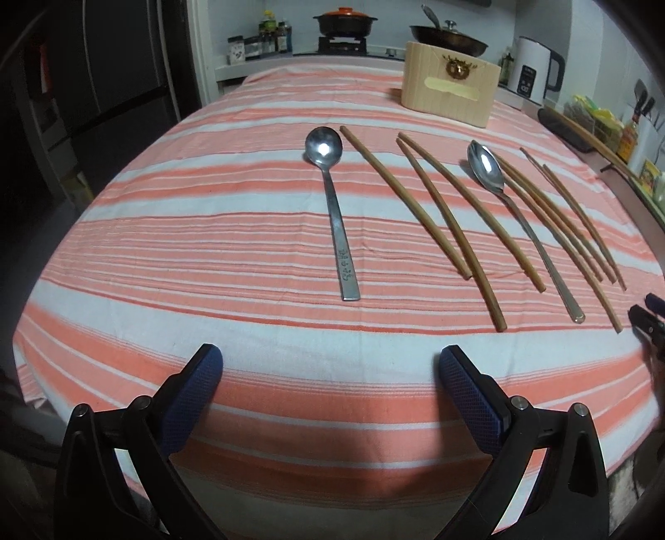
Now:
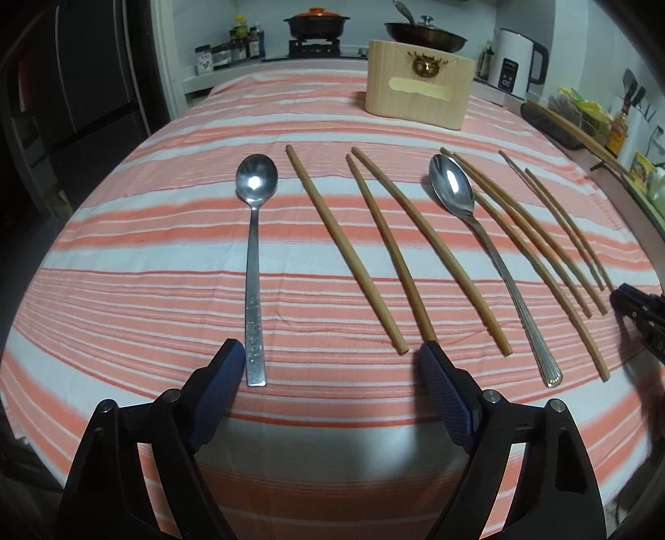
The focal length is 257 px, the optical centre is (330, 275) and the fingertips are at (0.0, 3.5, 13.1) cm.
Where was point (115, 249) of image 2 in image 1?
[178, 199]
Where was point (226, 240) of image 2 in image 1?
[303, 191]
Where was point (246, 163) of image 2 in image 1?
[316, 131]
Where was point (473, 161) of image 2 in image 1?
[499, 153]
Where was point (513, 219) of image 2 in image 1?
[536, 201]
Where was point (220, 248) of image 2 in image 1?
[299, 196]
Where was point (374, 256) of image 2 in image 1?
[431, 211]
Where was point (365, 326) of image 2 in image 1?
[436, 258]
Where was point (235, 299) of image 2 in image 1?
[322, 233]
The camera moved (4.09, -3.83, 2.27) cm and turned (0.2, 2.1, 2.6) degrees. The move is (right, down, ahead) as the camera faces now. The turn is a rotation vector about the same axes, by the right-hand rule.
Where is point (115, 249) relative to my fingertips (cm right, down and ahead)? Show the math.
Match in image 1: (178, 199)
Lens distortion: too large to triangulate
Depth ≈ 16.2 cm
Right of the camera ≈ -18.4 cm
Down from the camera ≈ -2.2 cm
From the fingertips = (right, down, depth) − fingertips = (-18.4, -2.2, 16.2) − (0.0, 3.5, 13.1) = (-18.4, -5.7, 3.1) cm
If I closed now, would that point be between the fingertips? no
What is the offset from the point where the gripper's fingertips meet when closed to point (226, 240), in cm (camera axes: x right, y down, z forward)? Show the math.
Match in image 1: (303, 191)
Lens distortion: too large to triangulate
Depth ≈ 16.4 cm
Right of the camera ≈ -7.1 cm
Down from the camera ≈ -2.4 cm
From the fingertips = (right, down, depth) − fingertips = (-7.1, -2.4, 16.4) − (0.0, 3.5, 13.1) = (-7.1, -5.9, 3.3) cm
If I closed now, would that point be between the fingertips? no
